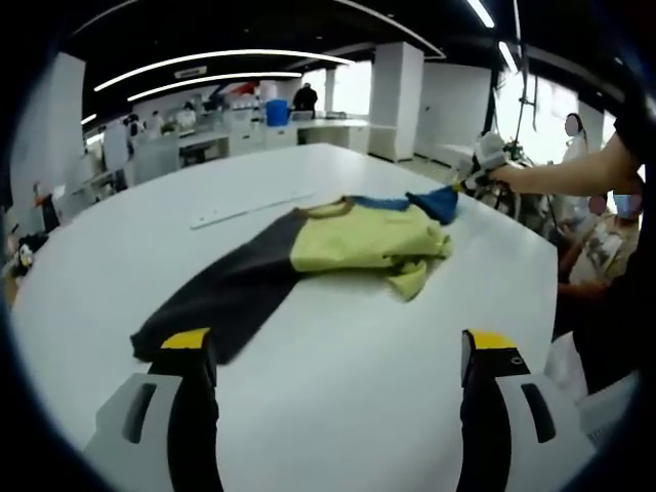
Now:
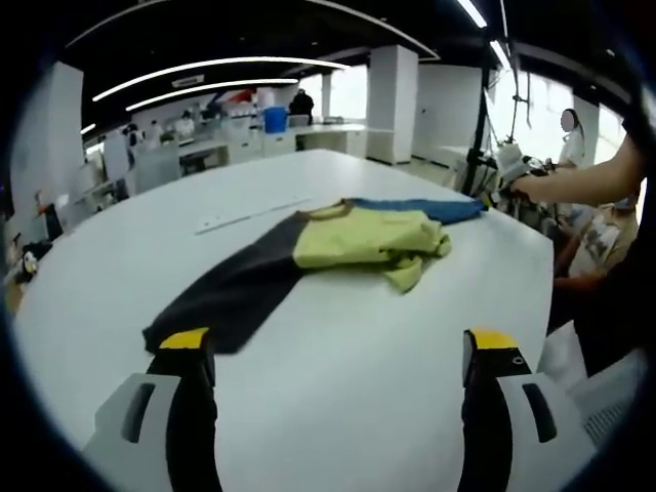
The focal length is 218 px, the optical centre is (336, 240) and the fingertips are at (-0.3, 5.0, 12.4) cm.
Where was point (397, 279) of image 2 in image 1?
[402, 286]
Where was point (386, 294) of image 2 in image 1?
[389, 300]
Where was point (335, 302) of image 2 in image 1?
[335, 309]
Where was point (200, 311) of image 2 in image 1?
[192, 314]
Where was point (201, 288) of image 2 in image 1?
[194, 290]
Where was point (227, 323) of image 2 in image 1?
[221, 327]
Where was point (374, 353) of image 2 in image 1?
[376, 363]
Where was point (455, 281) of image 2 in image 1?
[459, 286]
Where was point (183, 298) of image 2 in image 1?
[175, 301]
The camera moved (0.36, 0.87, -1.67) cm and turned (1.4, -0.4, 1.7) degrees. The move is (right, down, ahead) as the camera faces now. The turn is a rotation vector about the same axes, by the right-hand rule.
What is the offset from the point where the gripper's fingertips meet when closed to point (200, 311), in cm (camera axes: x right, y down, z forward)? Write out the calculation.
In image 1: (192, 314)
Lens distortion: too large to triangulate
Depth ≈ 21.2 cm
Right of the camera ≈ -16.1 cm
Down from the camera ≈ 8.3 cm
From the fingertips = (right, down, depth) - fingertips = (-16.1, 8.3, 21.2) - (-0.3, 5.0, 12.4) = (-15.8, 3.3, 8.8) cm
Would closing now pinch that exact spot? no
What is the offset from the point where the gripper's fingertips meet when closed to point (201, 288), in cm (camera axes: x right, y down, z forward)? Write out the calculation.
In image 1: (194, 290)
Lens distortion: large, but it has little effect on this depth
Corrected for the turn = (194, 290) rotated by (-1.4, 0.4, -1.7) degrees = (197, 300)
Shift in y = 300 - 288 = 12 px
Pixels from centre = 300 - 240 = 60 px
Depth = (focal length * move down - pixels from centre * move ahead) / shift = (218 * 0.87 - 60 * (-1.67)) / 12 = (189.66 - (-100.2)) / 12 = 289.86 / 12 = 24.2 cm
Right of the camera ≈ -17.7 cm
Down from the camera ≈ 6.3 cm
From the fingertips = (right, down, depth) - fingertips = (-17.7, 6.3, 24.2) - (-0.3, 5.0, 12.4) = (-17.4, 1.3, 11.8) cm
Would closing now pinch that exact spot? no
